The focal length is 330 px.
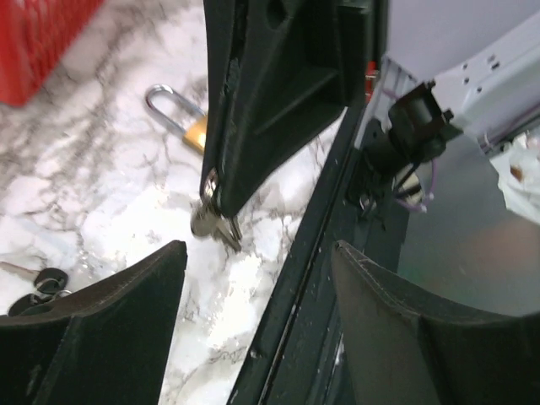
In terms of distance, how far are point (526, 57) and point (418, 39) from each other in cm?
35.6

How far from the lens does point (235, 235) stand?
162 millimetres

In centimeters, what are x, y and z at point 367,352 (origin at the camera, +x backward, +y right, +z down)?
(-9.2, 2.7, 4.1)

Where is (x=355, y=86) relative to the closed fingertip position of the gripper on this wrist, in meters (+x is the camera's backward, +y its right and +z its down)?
(-0.002, 0.045, -0.074)

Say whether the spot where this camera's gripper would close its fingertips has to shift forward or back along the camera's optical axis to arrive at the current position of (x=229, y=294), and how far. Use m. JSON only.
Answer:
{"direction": "forward", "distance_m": 0.198}

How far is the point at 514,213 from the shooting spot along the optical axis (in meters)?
0.672

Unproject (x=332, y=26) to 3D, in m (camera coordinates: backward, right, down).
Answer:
(-0.126, 0.023, -0.069)

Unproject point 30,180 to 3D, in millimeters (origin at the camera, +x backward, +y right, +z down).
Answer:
(-309, -228, -25)

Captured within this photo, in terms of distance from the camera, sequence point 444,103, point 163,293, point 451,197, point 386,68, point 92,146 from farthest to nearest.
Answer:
point 386,68 → point 451,197 → point 444,103 → point 92,146 → point 163,293

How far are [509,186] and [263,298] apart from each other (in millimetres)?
635

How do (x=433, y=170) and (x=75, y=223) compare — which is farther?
(x=433, y=170)

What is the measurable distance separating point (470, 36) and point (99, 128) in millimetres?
659

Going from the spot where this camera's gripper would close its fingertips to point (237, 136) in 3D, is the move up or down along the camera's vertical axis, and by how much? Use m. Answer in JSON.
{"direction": "up", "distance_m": 0.046}

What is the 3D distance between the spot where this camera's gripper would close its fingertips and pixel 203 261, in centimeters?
21.5

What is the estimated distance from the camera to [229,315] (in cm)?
33.8

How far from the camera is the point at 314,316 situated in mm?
380

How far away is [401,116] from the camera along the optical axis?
43.4 cm

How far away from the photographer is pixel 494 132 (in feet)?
2.369

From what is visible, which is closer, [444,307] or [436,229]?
[444,307]

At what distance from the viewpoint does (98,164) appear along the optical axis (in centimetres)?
34.3

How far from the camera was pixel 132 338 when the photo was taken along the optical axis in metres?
0.091

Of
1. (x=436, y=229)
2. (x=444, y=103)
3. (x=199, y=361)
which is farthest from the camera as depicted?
(x=436, y=229)

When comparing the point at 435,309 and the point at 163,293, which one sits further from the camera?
the point at 163,293

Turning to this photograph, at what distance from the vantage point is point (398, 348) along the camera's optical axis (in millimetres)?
70

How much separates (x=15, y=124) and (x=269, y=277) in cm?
30.3

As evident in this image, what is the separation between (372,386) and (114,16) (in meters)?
0.517

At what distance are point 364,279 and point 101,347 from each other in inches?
2.78
